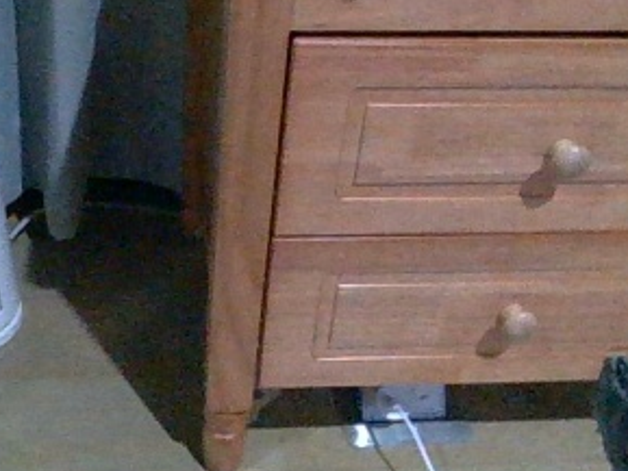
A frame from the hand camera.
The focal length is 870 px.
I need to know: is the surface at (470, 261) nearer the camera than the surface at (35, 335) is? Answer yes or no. yes
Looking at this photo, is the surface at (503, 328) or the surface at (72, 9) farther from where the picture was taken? surface at (72, 9)
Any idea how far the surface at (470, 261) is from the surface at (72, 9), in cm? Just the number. 45.3
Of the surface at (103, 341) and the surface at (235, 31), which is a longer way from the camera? surface at (103, 341)
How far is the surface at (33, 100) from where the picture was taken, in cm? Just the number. 87.0
